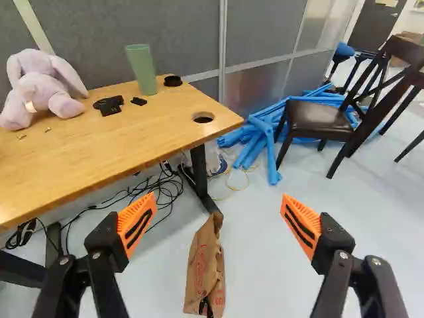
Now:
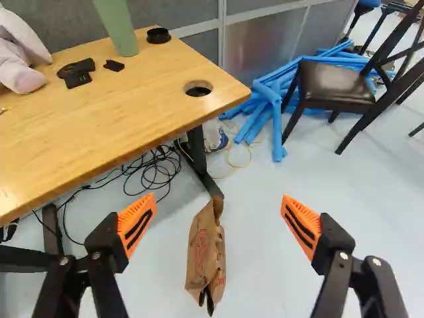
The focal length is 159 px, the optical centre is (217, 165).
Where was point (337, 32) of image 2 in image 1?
[320, 77]
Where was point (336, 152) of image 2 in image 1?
[327, 176]
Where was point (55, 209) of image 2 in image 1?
[59, 228]
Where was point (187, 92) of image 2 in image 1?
[194, 120]
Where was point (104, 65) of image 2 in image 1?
[131, 101]
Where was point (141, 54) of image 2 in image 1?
[159, 94]
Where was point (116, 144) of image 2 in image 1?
[141, 155]
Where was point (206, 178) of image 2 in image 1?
[206, 199]
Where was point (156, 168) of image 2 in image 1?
[159, 190]
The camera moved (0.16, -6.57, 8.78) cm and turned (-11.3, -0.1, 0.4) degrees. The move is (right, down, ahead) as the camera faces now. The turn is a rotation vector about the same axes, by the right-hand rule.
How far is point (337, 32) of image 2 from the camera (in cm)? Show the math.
Same point in image 1: (320, 77)
Lens distortion: too large to triangulate
Depth ~ 164.6 cm
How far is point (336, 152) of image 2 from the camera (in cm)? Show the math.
Same point in image 1: (327, 176)
Lens distortion: small
Without the rotation = (327, 176) rotated by (11.3, 0.1, -0.4) degrees = (328, 144)
Parallax in x = 328 - 336 = -8 px, too small to triangulate
Depth ~ 117.9 cm
